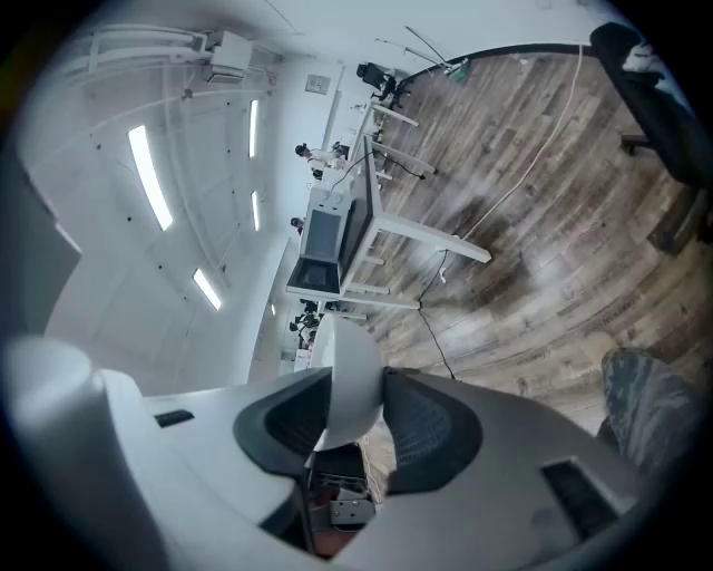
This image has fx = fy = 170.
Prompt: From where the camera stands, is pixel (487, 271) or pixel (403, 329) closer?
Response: Pixel (487, 271)

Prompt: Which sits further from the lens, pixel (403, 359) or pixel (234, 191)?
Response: Pixel (234, 191)

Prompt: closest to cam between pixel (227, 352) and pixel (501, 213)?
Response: Pixel (501, 213)

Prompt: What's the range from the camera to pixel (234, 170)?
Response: 3.02 meters

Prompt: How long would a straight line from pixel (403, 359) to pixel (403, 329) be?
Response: 0.28 meters

